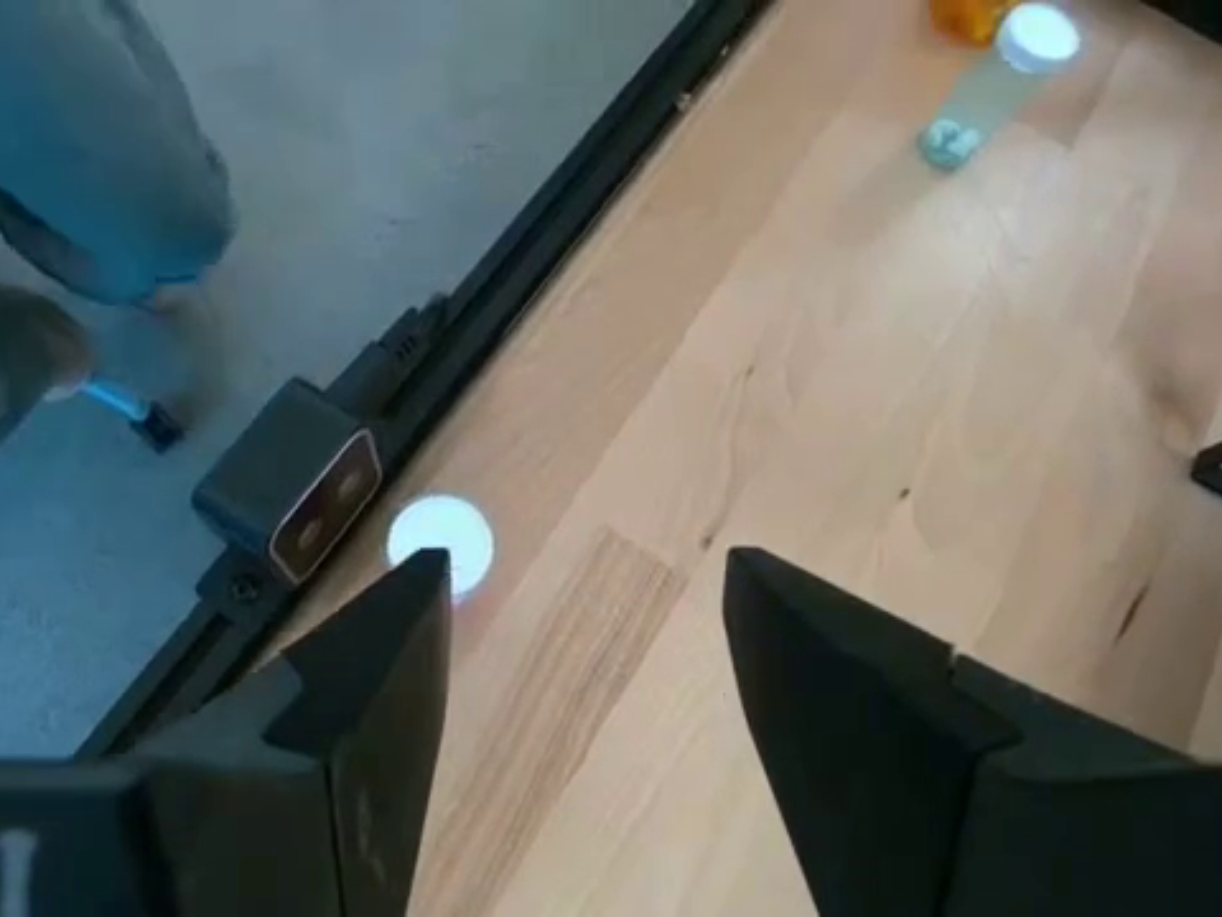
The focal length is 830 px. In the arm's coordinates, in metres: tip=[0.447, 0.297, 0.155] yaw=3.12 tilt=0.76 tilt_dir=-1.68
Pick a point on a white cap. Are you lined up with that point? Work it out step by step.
White cap: at (439, 520)
Going straight down, the gripper lands at: (510, 715)
Gap right in the image ≈ -0.023 m
Gap up in the image ≈ 0.041 m
Image right, in the arm's axes = (cos(yaw), sin(yaw)) = (cos(3.12), sin(3.12)) = (-1.000, 0.022)
Image up, in the arm's axes = (-sin(yaw), cos(yaw)) = (-0.022, -1.000)
Move = gap right · image right + gap up · image up = -0.023 · (-1.000, 0.022) + 0.041 · (-0.022, -1.000) = (0.022, -0.042) m
Goal = tip + move = (0.447, 0.297) + (0.022, -0.042) = (0.469, 0.255) m
Distance to move = √(0.022² + (-0.042)²) = 0.047 m
Lined up (within 0.02 m)? 0.047 ≥ 0.02, so no
